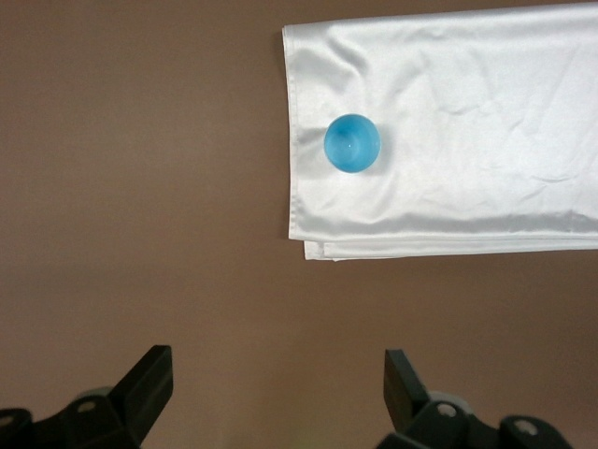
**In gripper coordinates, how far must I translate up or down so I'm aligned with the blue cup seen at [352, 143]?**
You'd move 5.7in up.

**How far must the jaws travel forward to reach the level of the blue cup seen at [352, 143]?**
Roughly 12.4in ahead of the tips.

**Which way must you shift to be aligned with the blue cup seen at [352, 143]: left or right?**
It's right for the blue cup seen at [352, 143].

